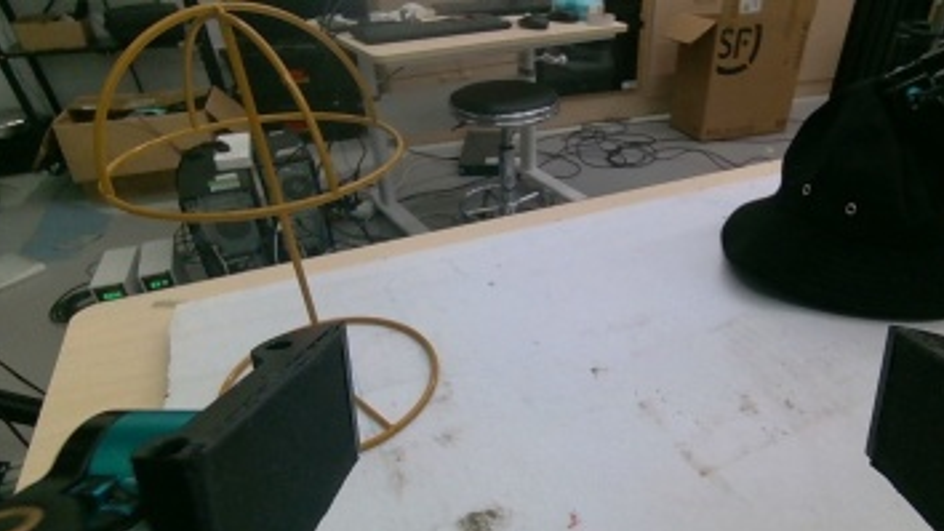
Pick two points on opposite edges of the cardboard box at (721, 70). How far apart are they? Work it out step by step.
Real size: about 56.3 cm
Endpoints: (676, 70), (798, 70)
Size in pixels = 798 - 676 = 122 px
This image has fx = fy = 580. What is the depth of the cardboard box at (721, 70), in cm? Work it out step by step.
Distance from the camera = focal length * real size / size in pixels = 580 * 56.3 / 122 = 267.7 cm
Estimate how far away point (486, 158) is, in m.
2.44
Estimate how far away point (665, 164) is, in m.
2.55
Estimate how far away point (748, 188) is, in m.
0.75
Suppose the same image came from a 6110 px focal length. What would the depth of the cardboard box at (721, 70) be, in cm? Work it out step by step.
Distance from the camera = focal length * real size / size in pixels = 6110 * 56.3 / 122 = 2819.6 cm
